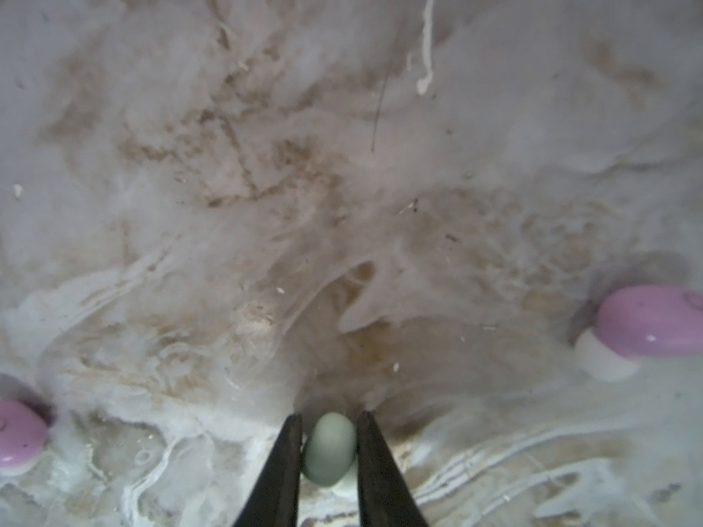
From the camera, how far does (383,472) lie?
0.069 meters

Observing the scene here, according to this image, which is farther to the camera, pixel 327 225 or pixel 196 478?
pixel 196 478

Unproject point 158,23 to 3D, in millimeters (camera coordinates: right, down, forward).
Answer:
(-43, -50, 62)

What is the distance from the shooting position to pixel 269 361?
0.295 feet

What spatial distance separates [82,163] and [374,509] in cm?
10.5

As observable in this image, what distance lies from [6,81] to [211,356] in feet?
0.275

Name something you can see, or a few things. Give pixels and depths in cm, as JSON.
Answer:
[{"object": "green bud", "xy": [329, 449], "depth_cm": 8.9}, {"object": "pink bud", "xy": [6, 436], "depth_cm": 8.8}]

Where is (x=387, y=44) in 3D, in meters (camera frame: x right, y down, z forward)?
(0.008, -0.044, 0.064)

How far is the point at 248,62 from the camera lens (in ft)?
0.212

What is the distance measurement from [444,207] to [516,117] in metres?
0.023

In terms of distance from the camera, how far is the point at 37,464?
0.107m

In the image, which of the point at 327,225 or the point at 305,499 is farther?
the point at 305,499

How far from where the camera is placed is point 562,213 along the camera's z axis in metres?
0.075

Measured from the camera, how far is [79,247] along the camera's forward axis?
7.9 cm

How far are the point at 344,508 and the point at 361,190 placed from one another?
10.8 cm

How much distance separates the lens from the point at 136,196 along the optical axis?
2.93 inches

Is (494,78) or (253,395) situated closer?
(494,78)

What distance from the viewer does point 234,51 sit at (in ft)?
0.210
